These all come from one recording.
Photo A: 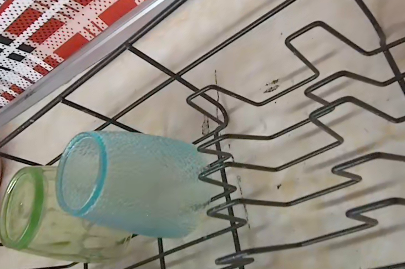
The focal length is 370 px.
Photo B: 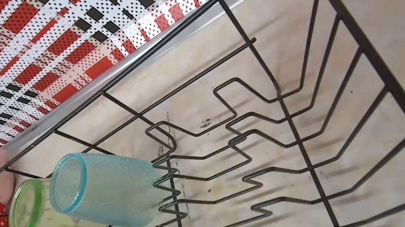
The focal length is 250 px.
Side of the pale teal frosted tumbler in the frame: left.
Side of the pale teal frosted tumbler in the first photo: left.
